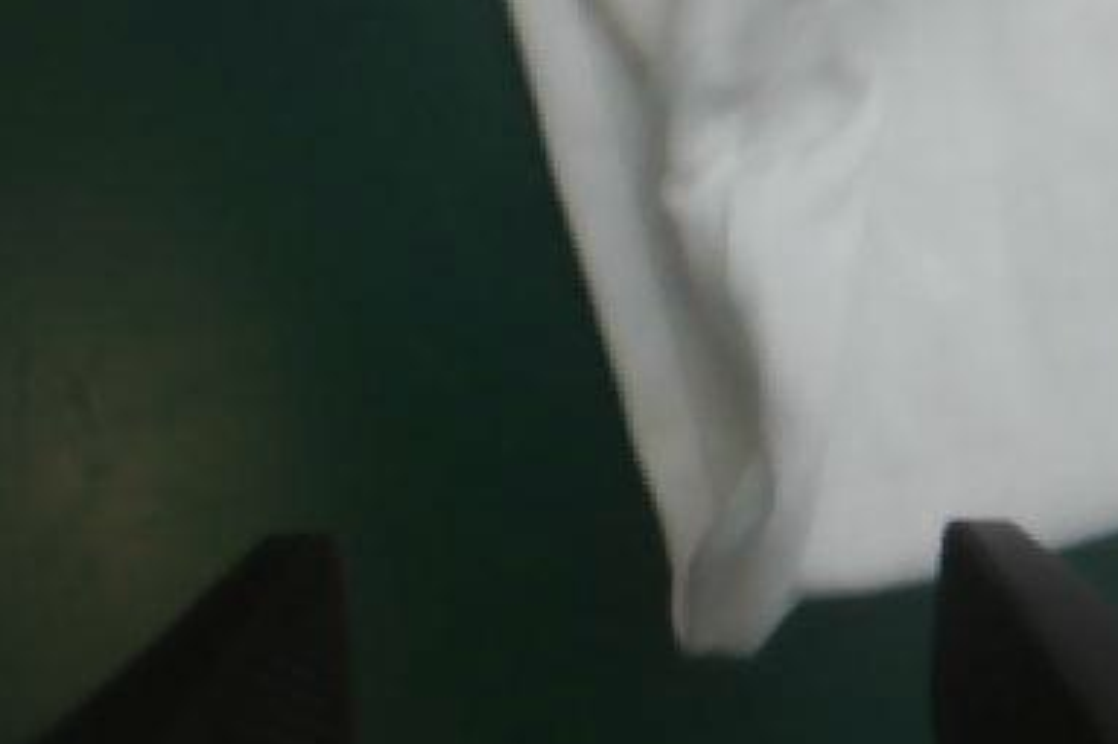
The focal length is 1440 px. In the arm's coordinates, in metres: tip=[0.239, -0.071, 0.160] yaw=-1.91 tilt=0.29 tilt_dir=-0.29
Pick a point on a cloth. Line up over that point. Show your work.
Cloth: pixel (1046, 30)
Spot straight below the gripper: (649, 434)
Error right in the image ≈ 0.055 m
Error up in the image ≈ 0.054 m
Image right, in the arm's axes = (cos(yaw), sin(yaw)) = (cos(-1.91), sin(-1.91)) = (-0.333, -0.943)
Image up, in the arm's axes = (-sin(yaw), cos(yaw)) = (0.943, -0.333)
Move = error right × image right + error up × image up = 0.055 × (-0.333, -0.943) + 0.054 × (0.943, -0.333) = (0.033, -0.070) m
Target = tip + move = (0.239, -0.071) + (0.033, -0.070) = (0.272, -0.141) m
Length of the move = √(0.033² + (-0.070)²) = 0.077 m
Lined up before the move (within 0.02 m)? 0.077 ≥ 0.02, so no
